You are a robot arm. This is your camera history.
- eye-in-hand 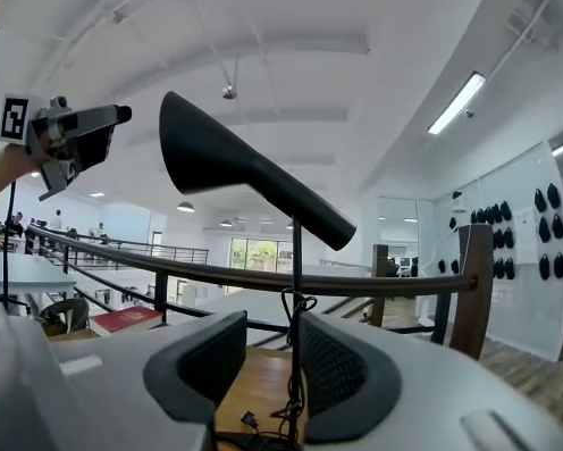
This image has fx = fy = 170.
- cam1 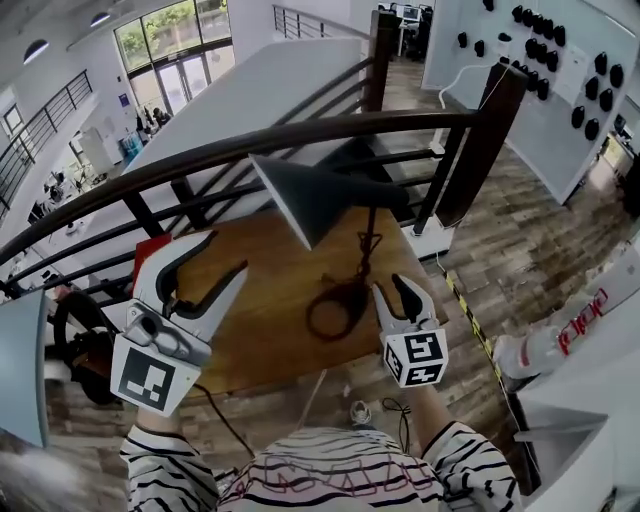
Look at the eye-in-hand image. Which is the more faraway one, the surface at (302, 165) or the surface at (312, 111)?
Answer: The surface at (302, 165).
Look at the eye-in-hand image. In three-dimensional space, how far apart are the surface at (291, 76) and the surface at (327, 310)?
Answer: Approx. 12.2 ft.
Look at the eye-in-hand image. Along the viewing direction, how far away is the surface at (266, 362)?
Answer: Approx. 1.7 ft.
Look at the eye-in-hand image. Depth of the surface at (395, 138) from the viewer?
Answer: Approx. 5.2 ft.
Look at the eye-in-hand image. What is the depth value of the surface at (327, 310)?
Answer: Approx. 6.5 ft.
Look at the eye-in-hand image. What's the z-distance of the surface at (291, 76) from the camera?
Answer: Approx. 8.2 ft.
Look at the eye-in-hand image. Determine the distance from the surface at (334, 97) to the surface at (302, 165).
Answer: Approx. 8.0 ft.
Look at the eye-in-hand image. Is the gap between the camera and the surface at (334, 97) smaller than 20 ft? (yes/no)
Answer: Yes.
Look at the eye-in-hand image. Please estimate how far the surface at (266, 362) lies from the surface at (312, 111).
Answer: Approx. 13.5 ft.
